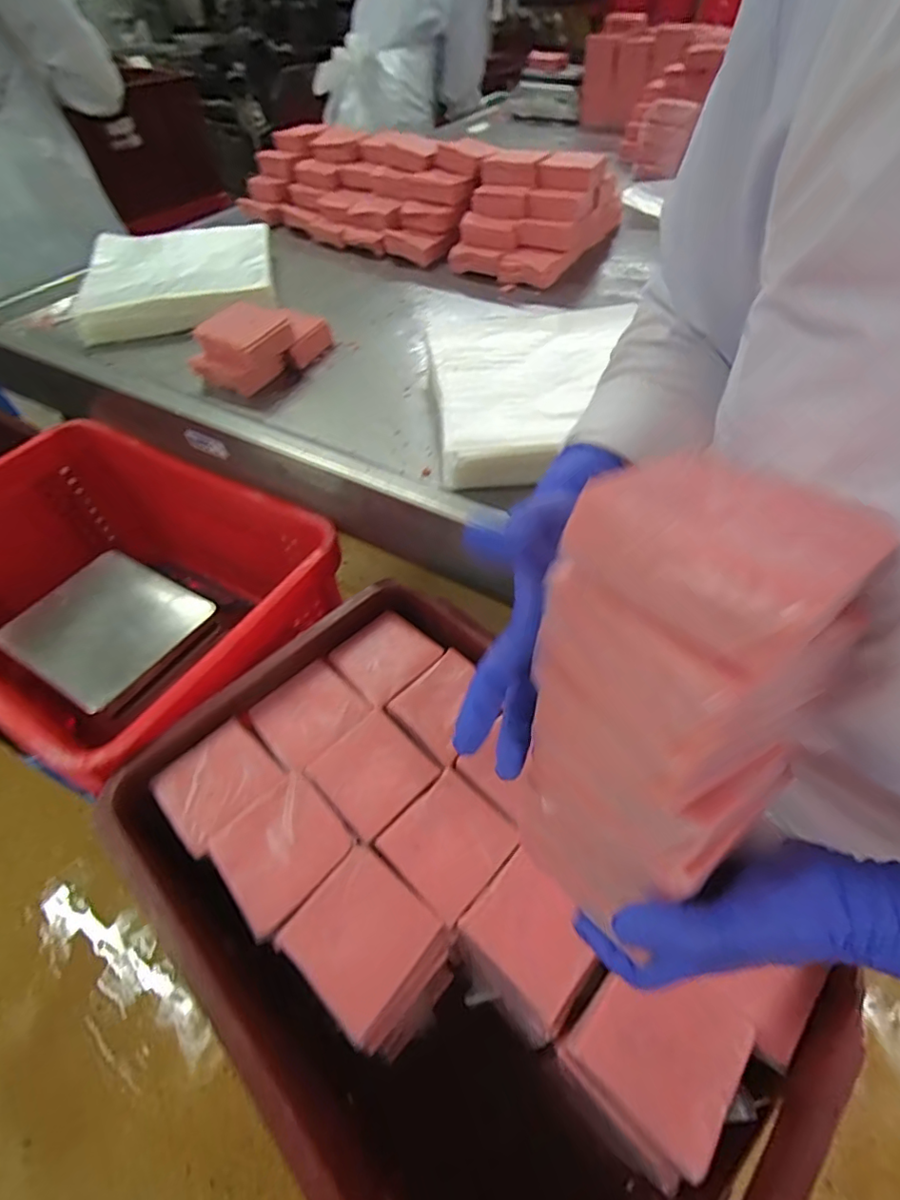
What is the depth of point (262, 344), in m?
0.69
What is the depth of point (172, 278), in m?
0.87
